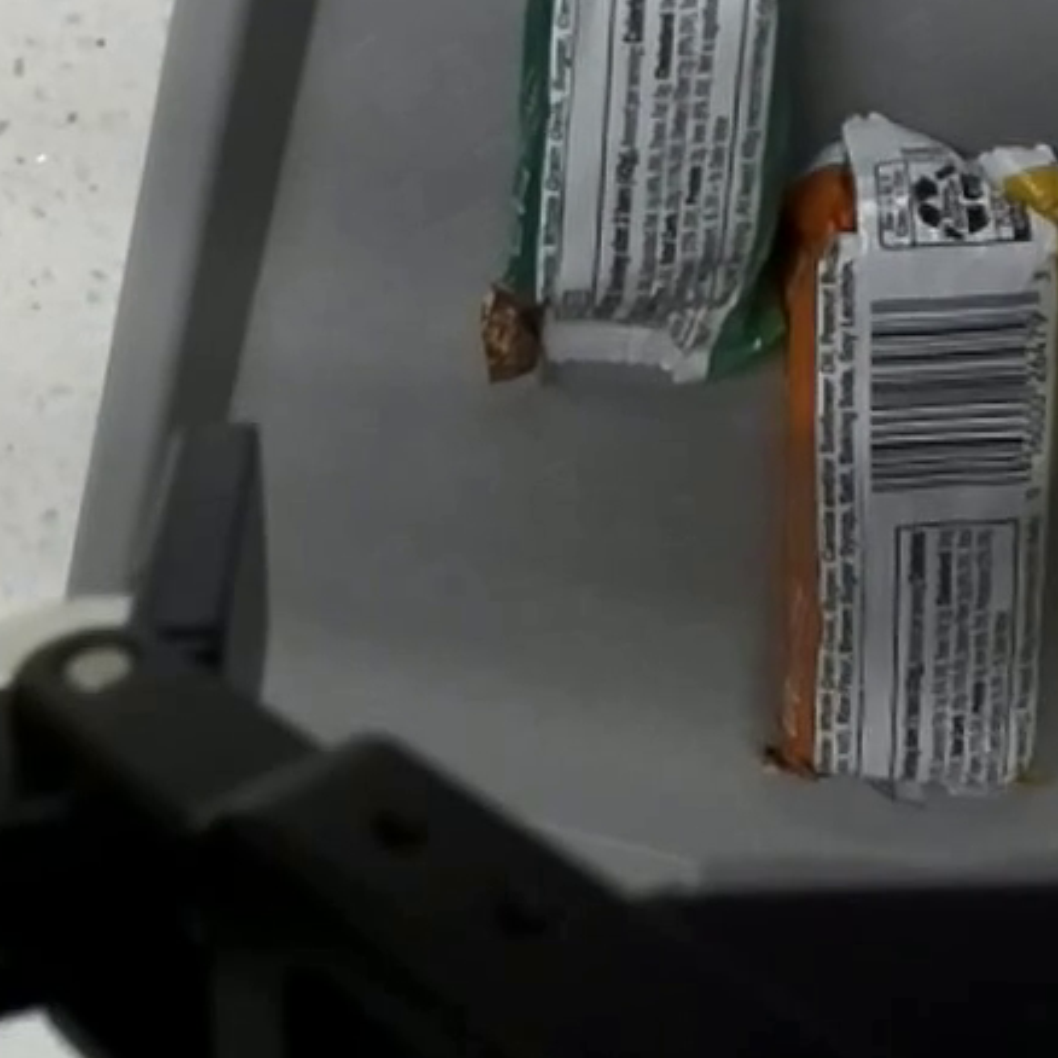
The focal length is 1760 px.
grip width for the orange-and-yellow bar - 4.0 centimetres
